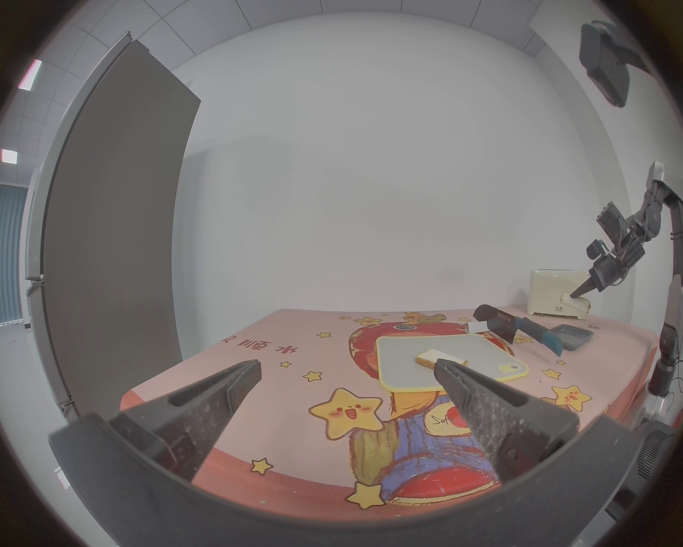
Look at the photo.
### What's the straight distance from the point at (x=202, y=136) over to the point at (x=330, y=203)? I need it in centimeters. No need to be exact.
Around 86 cm

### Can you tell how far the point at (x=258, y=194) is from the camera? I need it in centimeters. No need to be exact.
Around 71 cm

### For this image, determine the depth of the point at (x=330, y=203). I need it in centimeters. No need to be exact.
Around 69 cm

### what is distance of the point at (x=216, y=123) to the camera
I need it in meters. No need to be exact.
Around 0.71 m

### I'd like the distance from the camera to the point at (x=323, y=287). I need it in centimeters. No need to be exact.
Around 70 cm

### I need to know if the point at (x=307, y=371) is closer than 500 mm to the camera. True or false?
True

